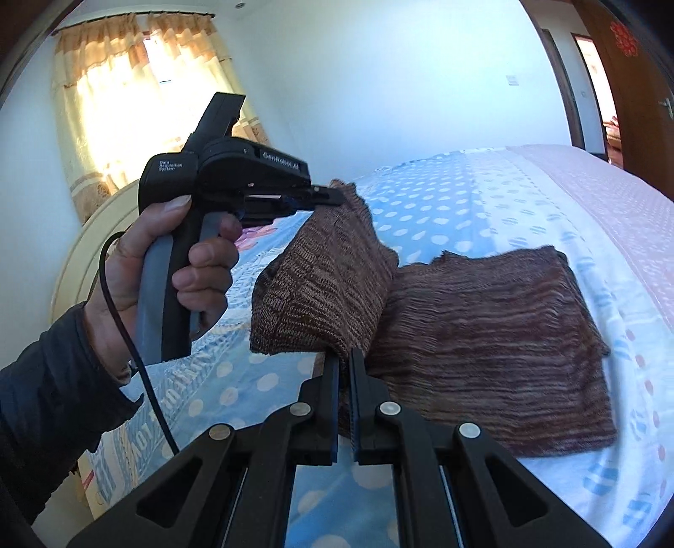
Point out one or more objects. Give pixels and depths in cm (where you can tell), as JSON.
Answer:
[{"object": "brown striped knit garment", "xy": [484, 337], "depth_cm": 20.8}, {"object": "blue polka-dot bed", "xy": [442, 202], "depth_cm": 54.2}, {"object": "curtained window", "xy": [139, 97]}]

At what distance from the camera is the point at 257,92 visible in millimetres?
1694

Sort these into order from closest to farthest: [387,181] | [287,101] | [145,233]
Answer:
[145,233] → [387,181] → [287,101]

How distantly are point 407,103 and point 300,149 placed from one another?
3.655ft

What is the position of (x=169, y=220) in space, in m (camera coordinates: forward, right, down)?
(0.124, -0.101, -0.041)

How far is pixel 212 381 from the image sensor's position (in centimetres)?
31.6

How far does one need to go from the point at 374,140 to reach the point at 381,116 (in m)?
0.235

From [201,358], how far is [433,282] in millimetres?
374

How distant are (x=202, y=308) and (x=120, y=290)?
0.206ft

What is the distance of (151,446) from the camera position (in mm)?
236

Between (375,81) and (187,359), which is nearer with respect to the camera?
(187,359)

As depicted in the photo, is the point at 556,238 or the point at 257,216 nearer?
the point at 257,216

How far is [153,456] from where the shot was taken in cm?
22.0

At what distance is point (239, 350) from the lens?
1.174 feet

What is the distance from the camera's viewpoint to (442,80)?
1428mm

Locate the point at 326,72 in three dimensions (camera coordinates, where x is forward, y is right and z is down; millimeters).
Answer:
(1683, -120, -1925)

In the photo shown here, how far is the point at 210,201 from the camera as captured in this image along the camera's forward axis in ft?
0.469

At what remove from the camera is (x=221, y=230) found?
0.155 meters
